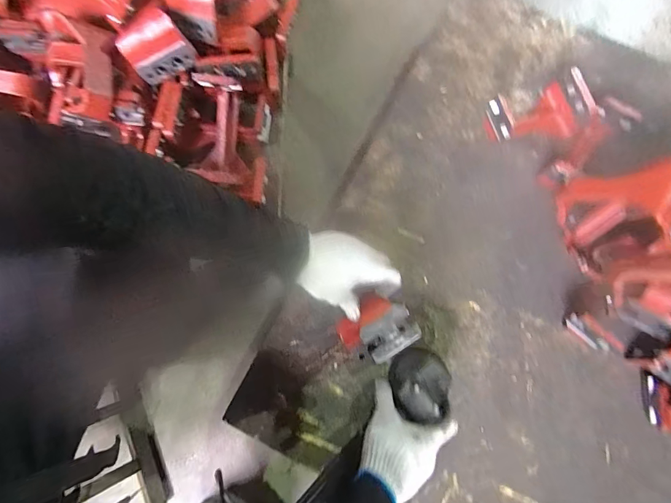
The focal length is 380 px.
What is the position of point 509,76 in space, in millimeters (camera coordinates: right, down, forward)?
(350, -352, 756)

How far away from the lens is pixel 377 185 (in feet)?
2.28

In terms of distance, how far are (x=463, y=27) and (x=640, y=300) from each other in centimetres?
59.7

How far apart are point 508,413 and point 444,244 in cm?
29.9

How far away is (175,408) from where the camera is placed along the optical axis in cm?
69.1

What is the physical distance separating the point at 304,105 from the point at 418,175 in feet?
1.08

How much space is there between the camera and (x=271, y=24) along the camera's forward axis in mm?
664

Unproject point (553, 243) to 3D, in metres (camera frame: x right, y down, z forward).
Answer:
(0.383, -0.014, 0.664)

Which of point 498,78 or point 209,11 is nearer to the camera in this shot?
point 209,11

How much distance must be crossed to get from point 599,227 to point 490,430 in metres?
0.39

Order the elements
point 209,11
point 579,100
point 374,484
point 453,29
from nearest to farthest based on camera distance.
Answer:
point 374,484
point 209,11
point 579,100
point 453,29

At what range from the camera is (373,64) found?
888 mm

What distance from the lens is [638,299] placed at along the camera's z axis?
0.59 meters

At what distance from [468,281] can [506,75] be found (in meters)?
0.43

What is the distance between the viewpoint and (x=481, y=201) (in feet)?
2.30

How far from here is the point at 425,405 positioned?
1.528 feet

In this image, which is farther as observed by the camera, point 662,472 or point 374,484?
point 662,472

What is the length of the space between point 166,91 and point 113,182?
0.46 m

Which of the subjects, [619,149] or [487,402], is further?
[619,149]

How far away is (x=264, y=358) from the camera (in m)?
0.65

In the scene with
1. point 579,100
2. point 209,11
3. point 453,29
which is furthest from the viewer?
point 453,29

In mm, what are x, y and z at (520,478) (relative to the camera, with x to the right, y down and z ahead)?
(293, 361, 602)

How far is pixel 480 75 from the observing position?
751 millimetres
